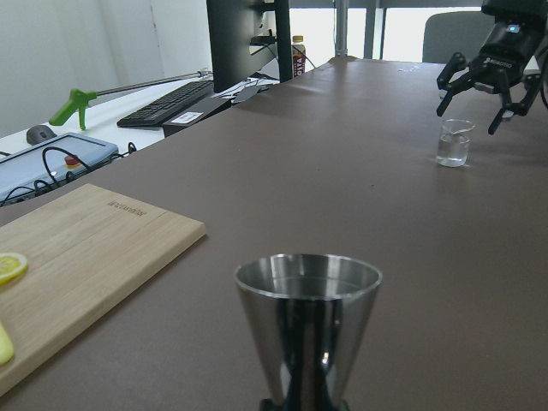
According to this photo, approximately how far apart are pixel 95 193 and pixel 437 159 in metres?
0.534

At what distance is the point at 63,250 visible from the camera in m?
0.468

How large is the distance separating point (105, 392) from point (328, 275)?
0.251 metres

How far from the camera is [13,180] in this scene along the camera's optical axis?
2.814 ft

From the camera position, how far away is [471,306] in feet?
1.240

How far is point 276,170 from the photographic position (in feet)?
2.138

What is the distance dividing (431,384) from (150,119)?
3.400 ft

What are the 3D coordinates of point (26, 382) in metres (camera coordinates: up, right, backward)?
(-0.149, -0.211, -0.337)

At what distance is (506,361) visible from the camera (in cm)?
32.5

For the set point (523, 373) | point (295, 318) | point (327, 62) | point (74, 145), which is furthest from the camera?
point (327, 62)

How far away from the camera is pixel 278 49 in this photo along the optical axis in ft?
3.682

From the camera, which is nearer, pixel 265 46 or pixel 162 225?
pixel 162 225

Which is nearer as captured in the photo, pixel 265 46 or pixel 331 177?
pixel 331 177

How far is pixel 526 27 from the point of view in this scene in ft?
1.908

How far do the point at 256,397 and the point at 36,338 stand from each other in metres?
0.206

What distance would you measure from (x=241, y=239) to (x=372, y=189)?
212mm

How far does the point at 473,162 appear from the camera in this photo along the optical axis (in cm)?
63.4

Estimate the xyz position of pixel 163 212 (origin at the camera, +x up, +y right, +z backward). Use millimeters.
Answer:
(-7, -146, -526)

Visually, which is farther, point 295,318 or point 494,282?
point 494,282

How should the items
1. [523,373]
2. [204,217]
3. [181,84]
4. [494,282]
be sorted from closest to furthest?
1. [523,373]
2. [494,282]
3. [204,217]
4. [181,84]

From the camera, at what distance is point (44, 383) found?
0.335 m

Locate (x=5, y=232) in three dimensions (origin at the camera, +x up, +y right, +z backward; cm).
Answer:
(-3.2, -34.5, -50.9)

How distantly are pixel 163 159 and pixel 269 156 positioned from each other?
0.630ft
